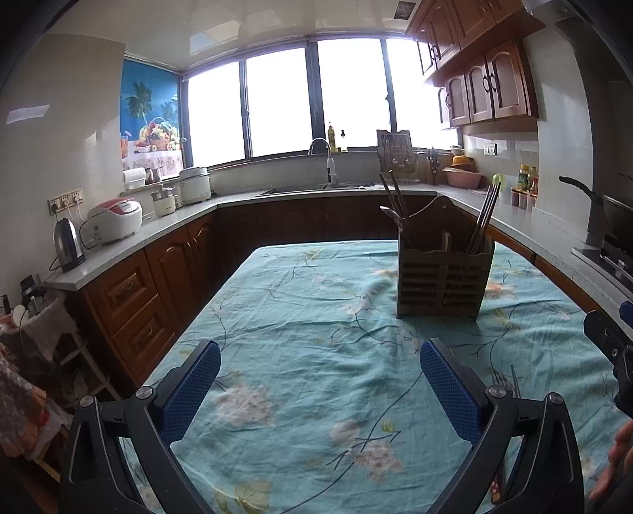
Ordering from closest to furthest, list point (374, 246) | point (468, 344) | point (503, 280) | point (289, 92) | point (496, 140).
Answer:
point (468, 344) < point (503, 280) < point (374, 246) < point (496, 140) < point (289, 92)

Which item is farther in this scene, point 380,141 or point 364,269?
point 380,141

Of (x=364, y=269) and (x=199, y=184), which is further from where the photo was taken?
(x=199, y=184)

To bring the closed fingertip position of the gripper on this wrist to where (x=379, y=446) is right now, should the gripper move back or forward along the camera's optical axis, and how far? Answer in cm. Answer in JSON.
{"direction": "forward", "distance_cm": 4.9}

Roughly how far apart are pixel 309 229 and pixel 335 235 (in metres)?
0.149

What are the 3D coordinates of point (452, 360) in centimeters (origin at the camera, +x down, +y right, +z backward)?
(3.6, 5.2, -8.3)

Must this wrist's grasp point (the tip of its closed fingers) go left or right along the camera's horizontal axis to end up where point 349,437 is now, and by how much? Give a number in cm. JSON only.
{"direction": "right", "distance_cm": 2.9}

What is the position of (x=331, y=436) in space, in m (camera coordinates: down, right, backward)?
(0.159, 0.013, -0.197)

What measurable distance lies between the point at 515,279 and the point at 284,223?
1231mm

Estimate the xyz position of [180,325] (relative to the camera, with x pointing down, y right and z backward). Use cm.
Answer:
(28.7, -69.2, -109.8)

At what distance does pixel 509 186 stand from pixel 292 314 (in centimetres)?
142.6

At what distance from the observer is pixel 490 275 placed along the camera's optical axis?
1.509 feet

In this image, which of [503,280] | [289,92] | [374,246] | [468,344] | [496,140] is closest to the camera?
[468,344]

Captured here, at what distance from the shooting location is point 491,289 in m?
0.409

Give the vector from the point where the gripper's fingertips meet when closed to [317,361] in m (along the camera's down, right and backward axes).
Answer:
(0.083, -0.001, -0.172)

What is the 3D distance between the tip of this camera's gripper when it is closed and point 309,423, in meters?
0.146

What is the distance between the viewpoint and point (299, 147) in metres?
1.834

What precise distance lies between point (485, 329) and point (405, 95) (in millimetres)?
1910

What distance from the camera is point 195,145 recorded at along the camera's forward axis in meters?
1.938

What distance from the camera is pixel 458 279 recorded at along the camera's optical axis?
33.4 cm

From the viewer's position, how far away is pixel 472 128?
1375 mm

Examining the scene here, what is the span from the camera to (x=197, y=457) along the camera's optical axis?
0.170 metres

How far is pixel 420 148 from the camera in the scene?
1.641m

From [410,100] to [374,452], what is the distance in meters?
2.092

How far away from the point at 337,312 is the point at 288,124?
6.104ft

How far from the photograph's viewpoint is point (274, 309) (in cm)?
43.1

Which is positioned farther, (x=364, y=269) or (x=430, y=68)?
(x=430, y=68)
